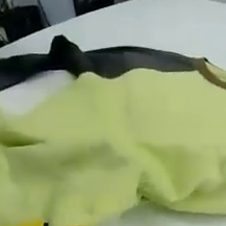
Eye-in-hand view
depth from camera for the point at (16, 34)
Answer:
The camera is separated from the point at (16, 34) by 233.2cm.
Find the distance between the tabletop located at (202, 18) and the camera.
Answer:
The tabletop located at (202, 18) sits 59.1cm from the camera.
Which lies at the greater depth: the yellow shirt located at (140, 148) or the point at (41, 28)?
Answer:
Of the yellow shirt located at (140, 148) and the point at (41, 28), the one with the larger depth is the point at (41, 28).
How far off is the yellow shirt located at (140, 148) from the point at (137, 37)?
Answer:
The Euclidean distance from the point at (137, 37) to the yellow shirt located at (140, 148) measures 31.4cm.
